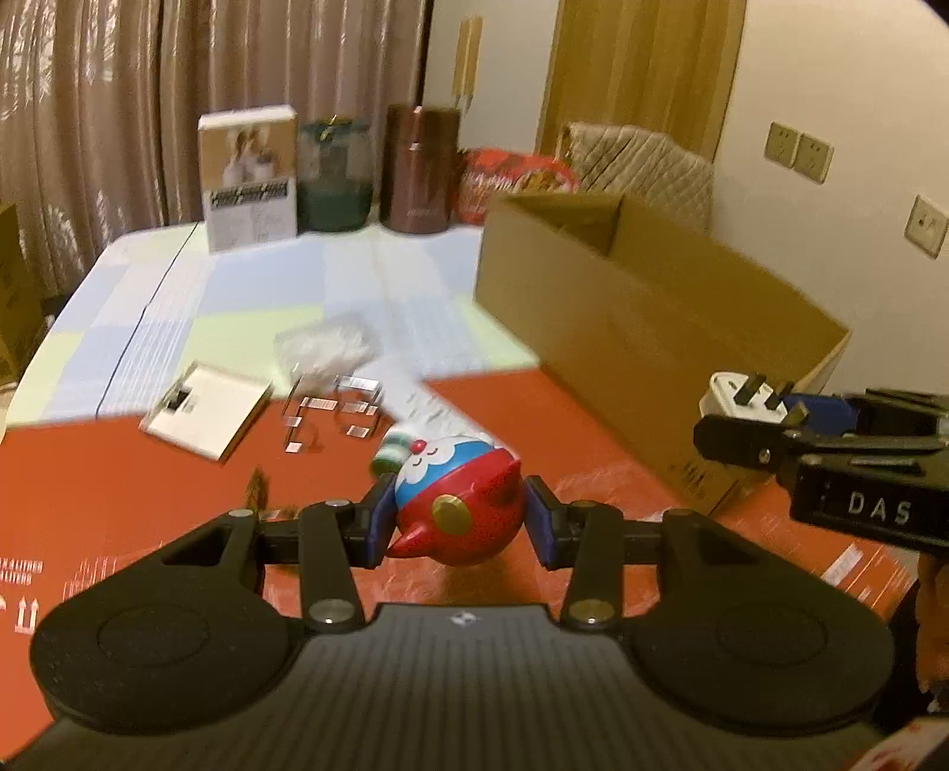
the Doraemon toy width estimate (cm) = 4.0
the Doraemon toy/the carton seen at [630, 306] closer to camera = Doraemon toy
